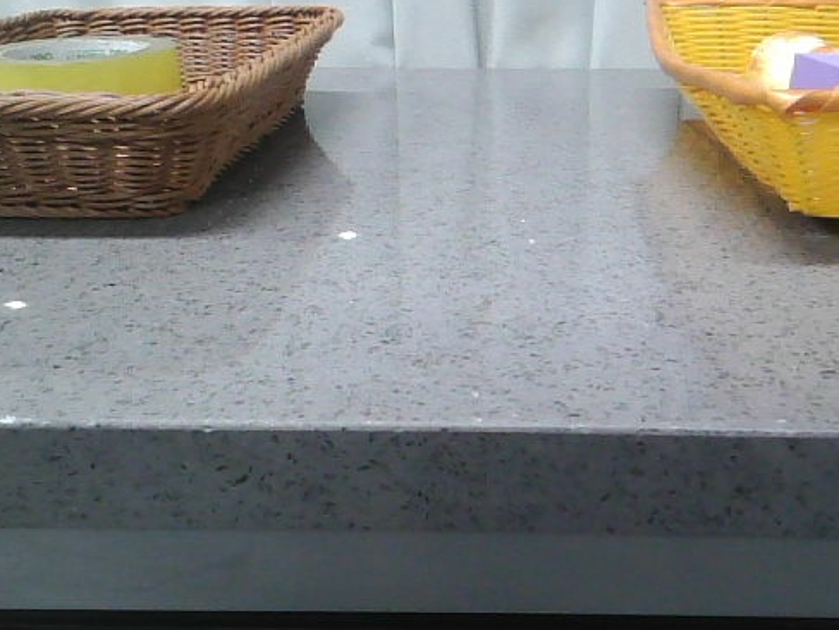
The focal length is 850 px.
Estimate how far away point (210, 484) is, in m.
0.260
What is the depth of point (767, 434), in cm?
25.1
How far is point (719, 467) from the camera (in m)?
0.253
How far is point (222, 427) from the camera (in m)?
0.253
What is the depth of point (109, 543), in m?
0.292
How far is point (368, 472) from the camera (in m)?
0.257
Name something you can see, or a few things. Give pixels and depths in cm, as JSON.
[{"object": "yellow packing tape roll", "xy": [67, 64], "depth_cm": 52.6}, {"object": "brown wicker basket", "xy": [11, 154], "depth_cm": 38.1}, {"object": "round bread roll", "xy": [772, 61], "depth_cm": 58.7}]
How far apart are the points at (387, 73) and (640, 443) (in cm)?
66.8
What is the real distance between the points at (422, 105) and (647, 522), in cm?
65.6
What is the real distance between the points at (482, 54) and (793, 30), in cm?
30.3
